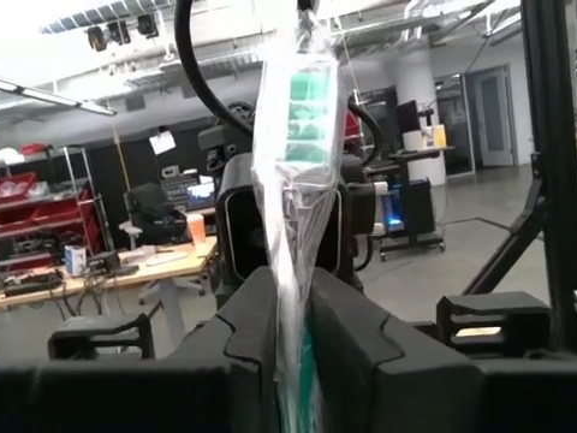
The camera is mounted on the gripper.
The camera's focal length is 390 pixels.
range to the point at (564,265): 0.54 m.
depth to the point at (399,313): 2.70 m.
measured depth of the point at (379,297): 3.03 m.
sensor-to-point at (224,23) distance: 4.16 m.
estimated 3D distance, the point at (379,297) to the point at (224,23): 3.24 m.
